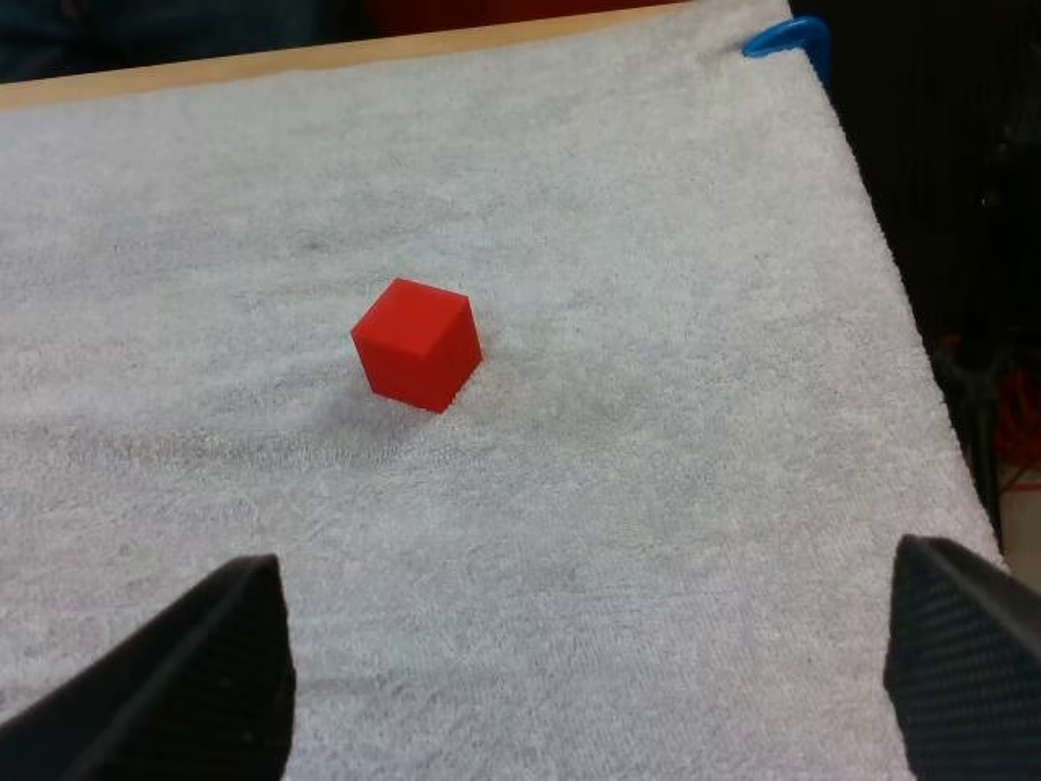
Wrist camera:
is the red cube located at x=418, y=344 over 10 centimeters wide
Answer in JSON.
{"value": false}
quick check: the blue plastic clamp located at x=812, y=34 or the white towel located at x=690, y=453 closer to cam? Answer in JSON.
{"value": "white towel"}
